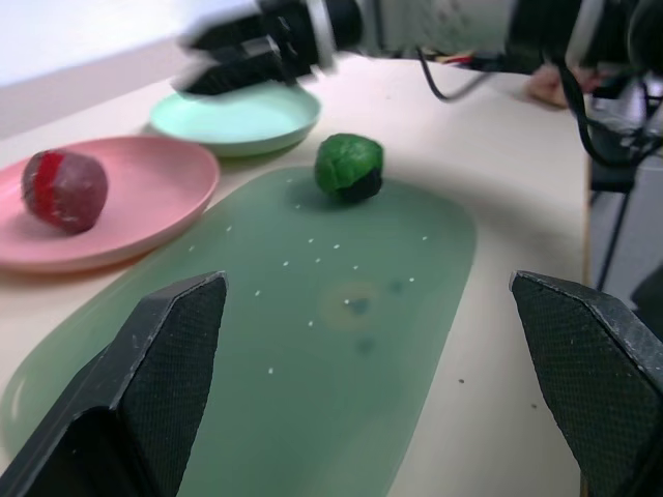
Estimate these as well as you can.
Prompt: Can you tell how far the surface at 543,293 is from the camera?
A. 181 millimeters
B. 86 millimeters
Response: B.

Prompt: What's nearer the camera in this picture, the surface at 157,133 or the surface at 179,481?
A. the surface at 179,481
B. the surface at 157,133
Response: A.

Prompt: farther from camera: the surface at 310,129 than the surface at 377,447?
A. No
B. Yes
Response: B.

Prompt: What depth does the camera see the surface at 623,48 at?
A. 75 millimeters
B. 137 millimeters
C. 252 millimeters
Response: C.

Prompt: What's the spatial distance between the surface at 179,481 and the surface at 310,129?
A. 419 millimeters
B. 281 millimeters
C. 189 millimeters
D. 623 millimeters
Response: A.

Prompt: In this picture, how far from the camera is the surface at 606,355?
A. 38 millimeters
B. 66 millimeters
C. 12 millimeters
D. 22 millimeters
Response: B.

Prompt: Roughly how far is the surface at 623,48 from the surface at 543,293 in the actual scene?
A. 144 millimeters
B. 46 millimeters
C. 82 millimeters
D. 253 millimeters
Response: D.

